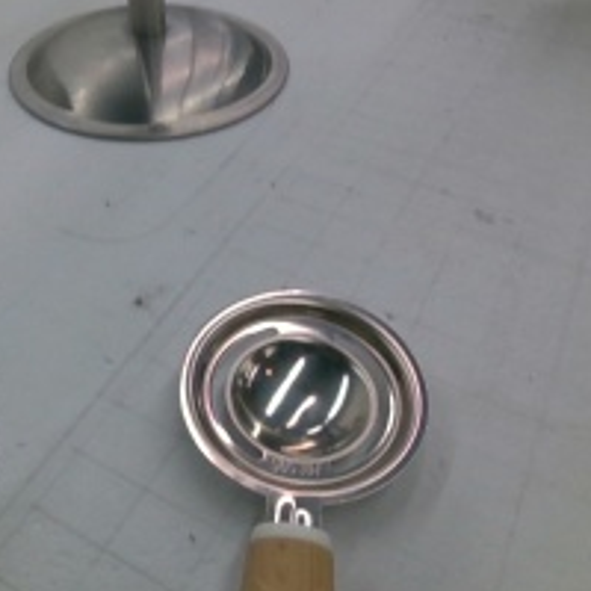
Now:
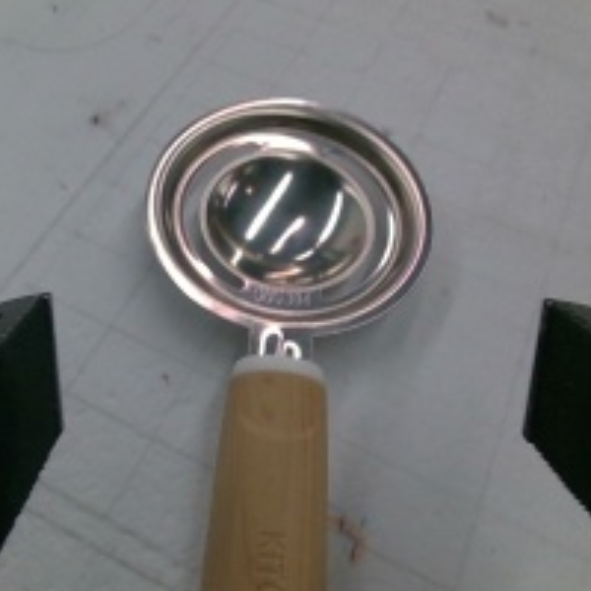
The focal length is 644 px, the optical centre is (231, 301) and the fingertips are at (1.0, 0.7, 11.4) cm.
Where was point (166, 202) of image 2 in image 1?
[197, 378]
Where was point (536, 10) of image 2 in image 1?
[518, 209]
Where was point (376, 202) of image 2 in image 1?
[379, 382]
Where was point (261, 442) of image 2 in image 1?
out of view
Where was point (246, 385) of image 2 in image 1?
[263, 550]
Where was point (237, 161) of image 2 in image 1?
[259, 343]
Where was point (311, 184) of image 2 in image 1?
[322, 366]
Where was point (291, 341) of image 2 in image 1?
[302, 509]
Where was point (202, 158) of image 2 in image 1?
[229, 340]
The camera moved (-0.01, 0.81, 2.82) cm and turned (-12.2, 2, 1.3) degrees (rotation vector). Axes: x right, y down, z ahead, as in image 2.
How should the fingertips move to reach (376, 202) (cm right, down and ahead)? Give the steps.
In image 1: (379, 382)
Lens distortion: small
Without the rotation = (379, 382) rotated by (12.2, -2, -1.3) degrees = (355, 241)
Disparity in y = 241 − 202 = 39 px
Pixels from centre = 241 − 301 = -60 px
Depth = (focal length × move down − pixels from centre × move ahead) / disparity = (644 × 0.81 − (-60) × 2.82) / 39 = (521.64 − (-169.2)) / 39 = 690.84 / 39 = 17.7 cm
Right of the camera = (x − centre x) × depth / focal length = (376 − 231) × 17.7 / 644 = 4.0 cm
Down from the camera = (y − centre y) × depth / focal length = (202 − 301) × 17.7 / 644 = -2.7 cm
Offset = (right, down, depth) − fingertips = (4.0, -2.7, 17.7) − (1.0, 0.7, 11.4) = (3.0, -3.4, 6.3) cm
Between the fingers? no
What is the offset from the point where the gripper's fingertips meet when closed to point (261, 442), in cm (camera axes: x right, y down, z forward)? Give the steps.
In image 1: out of view, so can't triangulate
Estimated depth ≈ 12.4 cm
Right of the camera = (x − centre x) × depth / focal length = (261 − 231) × 12.4 / 644 = 0.6 cm
Down from the camera = (y − centre y) × depth / focal length = (442 − 301) × 12.4 / 644 = 2.7 cm
Offset = (right, down, depth) − fingertips = (0.6, 2.7, 12.4) − (1.0, 0.7, 11.4) = (-0.4, 2.0, 1.0) cm
Between the fingers? no
